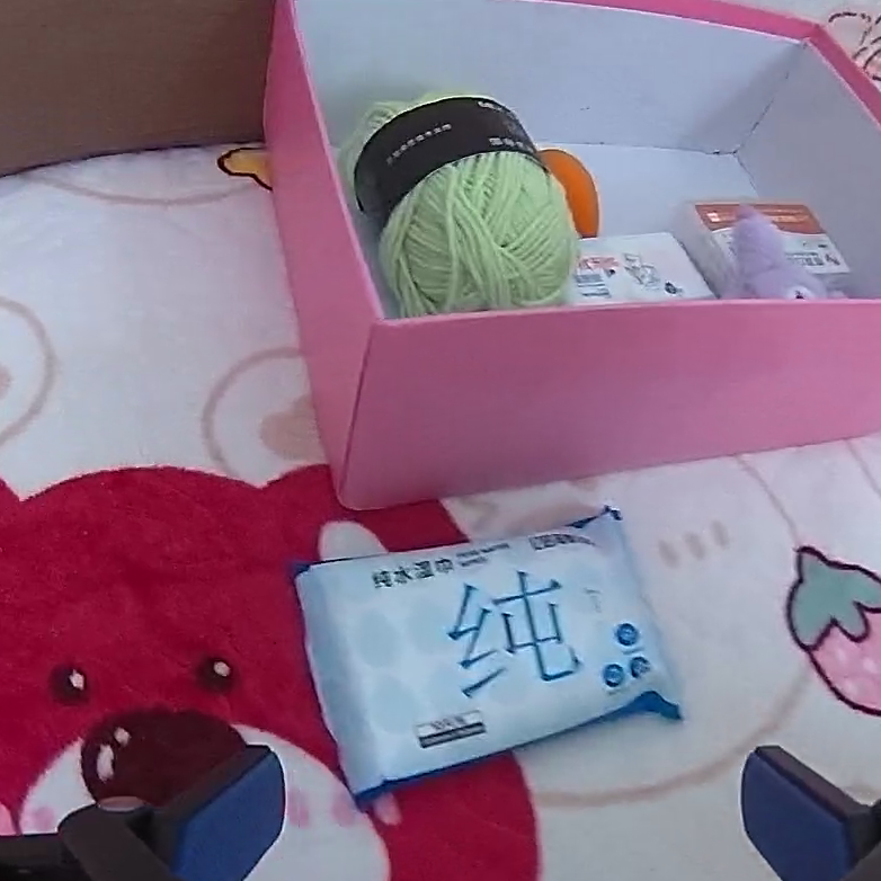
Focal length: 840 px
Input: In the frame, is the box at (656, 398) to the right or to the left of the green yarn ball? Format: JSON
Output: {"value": "right"}
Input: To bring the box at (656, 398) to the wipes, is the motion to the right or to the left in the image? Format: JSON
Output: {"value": "left"}
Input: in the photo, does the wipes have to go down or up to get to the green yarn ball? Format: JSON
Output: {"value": "up"}
